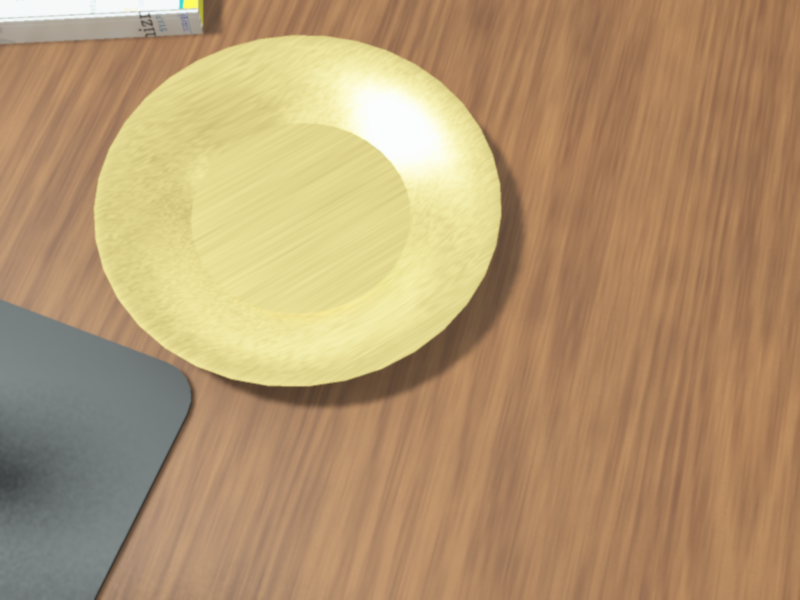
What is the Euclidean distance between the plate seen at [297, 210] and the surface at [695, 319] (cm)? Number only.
14.8
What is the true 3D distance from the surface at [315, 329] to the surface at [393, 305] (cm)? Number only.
2.8
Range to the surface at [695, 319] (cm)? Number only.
36.7
